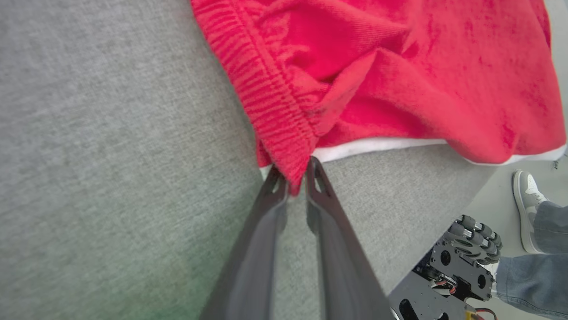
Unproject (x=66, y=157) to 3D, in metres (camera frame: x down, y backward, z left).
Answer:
(-0.001, -0.075, 0.071)

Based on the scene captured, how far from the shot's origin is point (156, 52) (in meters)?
0.087

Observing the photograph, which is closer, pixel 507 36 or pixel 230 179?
pixel 230 179

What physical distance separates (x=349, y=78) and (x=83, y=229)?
4.46 inches

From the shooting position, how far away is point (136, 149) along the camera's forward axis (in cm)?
8.3

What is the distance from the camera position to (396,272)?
0.432ft

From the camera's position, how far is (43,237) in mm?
72

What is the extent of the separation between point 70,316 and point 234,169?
0.233ft

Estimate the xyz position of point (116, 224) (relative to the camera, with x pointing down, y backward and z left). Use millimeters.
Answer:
(22, -79, 57)

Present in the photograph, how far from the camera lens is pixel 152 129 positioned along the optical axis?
3.33 inches

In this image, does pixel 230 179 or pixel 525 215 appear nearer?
pixel 230 179

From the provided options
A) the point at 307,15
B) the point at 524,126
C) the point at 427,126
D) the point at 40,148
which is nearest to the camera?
the point at 40,148

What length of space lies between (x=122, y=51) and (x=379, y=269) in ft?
0.507

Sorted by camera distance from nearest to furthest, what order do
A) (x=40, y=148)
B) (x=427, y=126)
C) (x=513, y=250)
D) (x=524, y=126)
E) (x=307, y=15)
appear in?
(x=40, y=148) < (x=307, y=15) < (x=427, y=126) < (x=524, y=126) < (x=513, y=250)

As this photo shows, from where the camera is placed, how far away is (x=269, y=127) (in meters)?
0.091

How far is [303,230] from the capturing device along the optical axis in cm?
10.6

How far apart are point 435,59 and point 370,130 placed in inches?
2.97

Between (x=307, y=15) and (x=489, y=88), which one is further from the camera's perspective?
(x=489, y=88)

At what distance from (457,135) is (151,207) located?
14.8cm

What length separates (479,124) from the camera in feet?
0.449

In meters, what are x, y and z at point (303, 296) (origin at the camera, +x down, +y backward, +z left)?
(0.061, -0.106, -0.009)

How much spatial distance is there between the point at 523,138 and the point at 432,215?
0.271ft

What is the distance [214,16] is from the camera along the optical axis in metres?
0.089
